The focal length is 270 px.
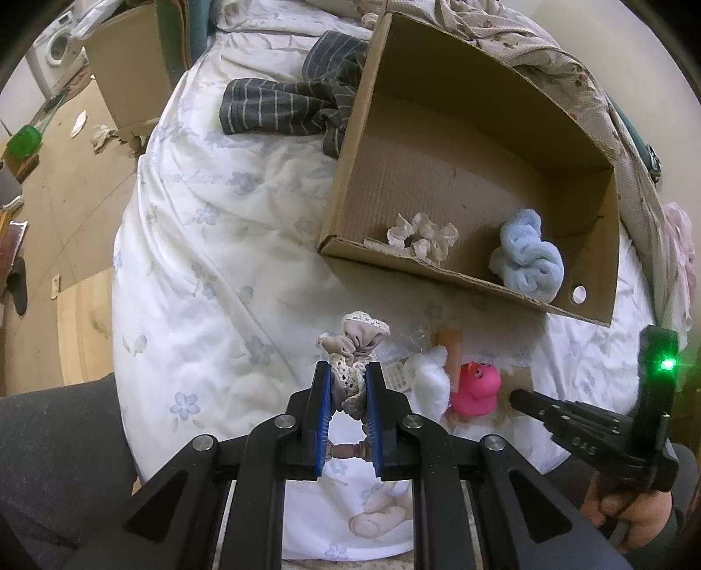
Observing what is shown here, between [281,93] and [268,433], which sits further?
[281,93]

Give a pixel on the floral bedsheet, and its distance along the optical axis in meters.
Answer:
[197, 228], 0.187 meters

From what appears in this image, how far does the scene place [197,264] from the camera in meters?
0.18

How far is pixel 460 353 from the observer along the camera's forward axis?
195 millimetres

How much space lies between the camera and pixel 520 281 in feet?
0.62

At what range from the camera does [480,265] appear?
0.765ft

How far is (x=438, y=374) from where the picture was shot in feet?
0.52

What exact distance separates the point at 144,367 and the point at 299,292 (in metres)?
0.13

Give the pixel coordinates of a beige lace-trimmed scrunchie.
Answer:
[352, 351]

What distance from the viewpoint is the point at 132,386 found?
0.479ft

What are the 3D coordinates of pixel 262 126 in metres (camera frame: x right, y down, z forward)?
(-0.083, -0.167, 0.214)

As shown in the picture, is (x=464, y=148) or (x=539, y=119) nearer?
(x=539, y=119)

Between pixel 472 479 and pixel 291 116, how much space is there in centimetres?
29.9

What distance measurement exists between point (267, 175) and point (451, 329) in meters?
0.20

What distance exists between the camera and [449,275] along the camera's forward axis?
0.427ft

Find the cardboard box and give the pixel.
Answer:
(437,272)

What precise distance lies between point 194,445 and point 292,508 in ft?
0.45

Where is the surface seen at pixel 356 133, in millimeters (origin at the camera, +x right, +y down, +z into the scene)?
(4, -80, 114)

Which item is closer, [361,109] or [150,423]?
[361,109]

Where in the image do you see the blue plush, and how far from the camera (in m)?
(527,254), 0.187 m

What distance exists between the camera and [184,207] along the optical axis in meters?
0.19
